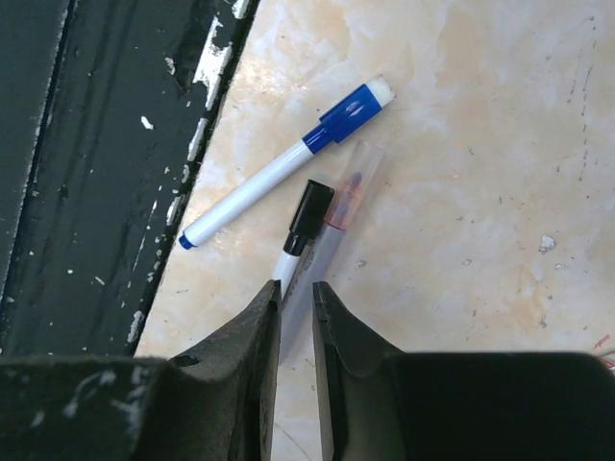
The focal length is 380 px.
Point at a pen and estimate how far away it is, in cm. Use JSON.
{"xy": [366, 101], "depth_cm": 14.9}
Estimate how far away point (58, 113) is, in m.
0.156
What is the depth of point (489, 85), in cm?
16.0
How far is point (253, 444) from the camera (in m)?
0.068
